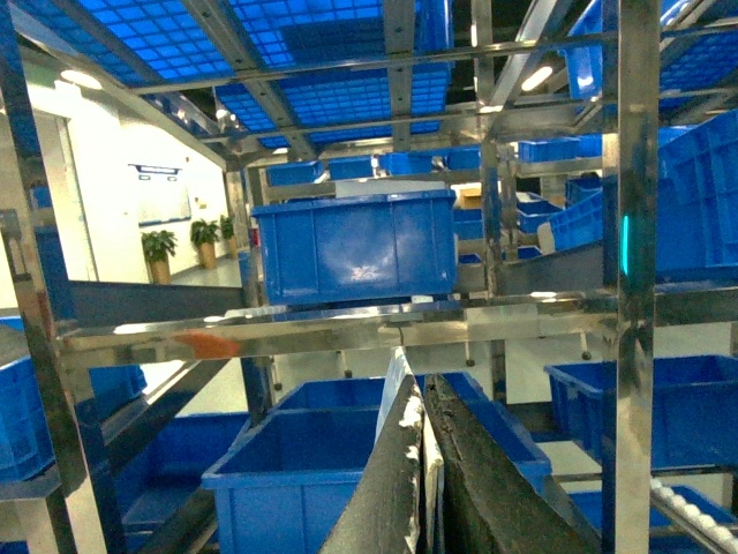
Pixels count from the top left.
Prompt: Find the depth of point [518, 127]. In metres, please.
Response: 1.088 metres

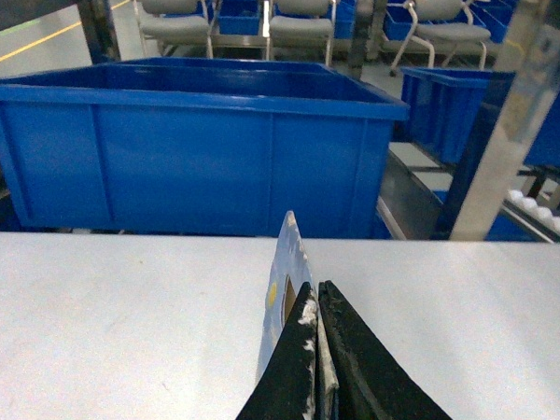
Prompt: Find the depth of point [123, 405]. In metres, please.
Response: 0.250 metres

